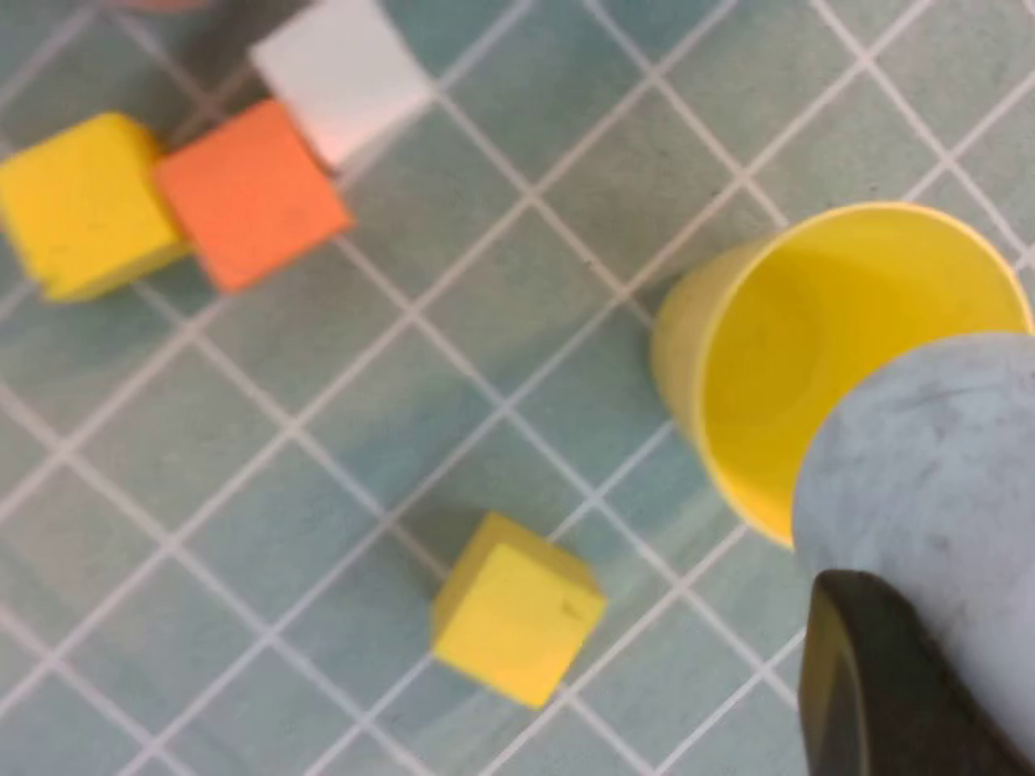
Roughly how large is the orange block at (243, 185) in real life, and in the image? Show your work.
Real span ≈ 3.5 cm
Edge pixels: (212, 132), (288, 260)
Span in the image = √((288 - 212)² + (260 - 132)²) = 149 px
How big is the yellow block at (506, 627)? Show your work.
Real span ≈ 4.2 cm
Edge pixels: (477, 679), (553, 547)
Span in the image = √((553 - 477)² + (679 - 547)²) = 152 px
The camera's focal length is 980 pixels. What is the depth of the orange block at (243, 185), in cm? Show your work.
Depth = focal length · real span / span in the image = 980 · 3.5 / 149 = 23.0 cm
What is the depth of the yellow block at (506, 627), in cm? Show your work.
Depth = focal length · real span / span in the image = 980 · 4.2 / 152 = 27.1 cm
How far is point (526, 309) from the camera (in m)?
0.285
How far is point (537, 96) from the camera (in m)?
0.280
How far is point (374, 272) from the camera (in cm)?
27.9
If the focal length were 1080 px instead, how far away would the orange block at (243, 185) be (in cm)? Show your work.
Depth = focal length · real span / span in the image = 1080 · 3.5 / 149 = 25.4 cm
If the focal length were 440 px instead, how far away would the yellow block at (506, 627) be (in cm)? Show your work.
Depth = focal length · real span / span in the image = 440 · 4.2 / 152 = 12.2 cm
